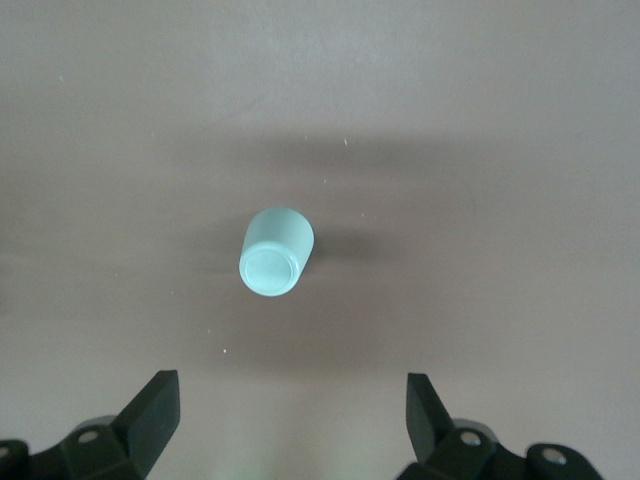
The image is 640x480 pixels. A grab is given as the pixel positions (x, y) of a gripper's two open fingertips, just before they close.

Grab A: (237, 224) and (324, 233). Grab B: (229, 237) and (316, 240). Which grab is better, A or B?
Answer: B

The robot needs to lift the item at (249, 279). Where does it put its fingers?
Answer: [[234, 243], [312, 266]]

